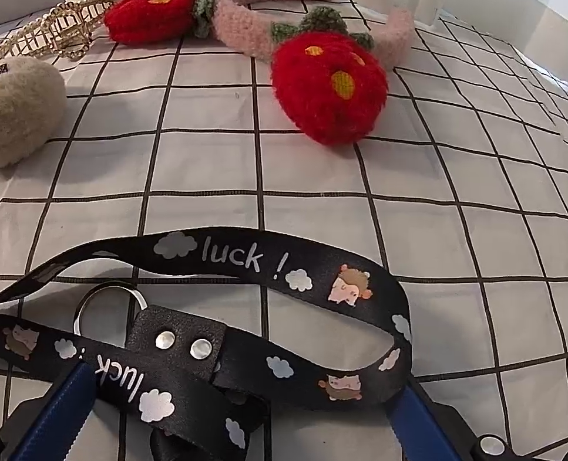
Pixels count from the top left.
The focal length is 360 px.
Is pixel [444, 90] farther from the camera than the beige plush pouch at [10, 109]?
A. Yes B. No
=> A
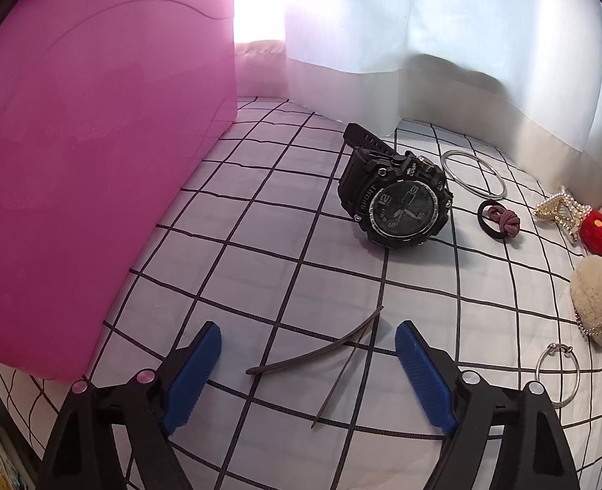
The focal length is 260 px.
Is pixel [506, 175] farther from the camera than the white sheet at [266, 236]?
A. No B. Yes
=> B
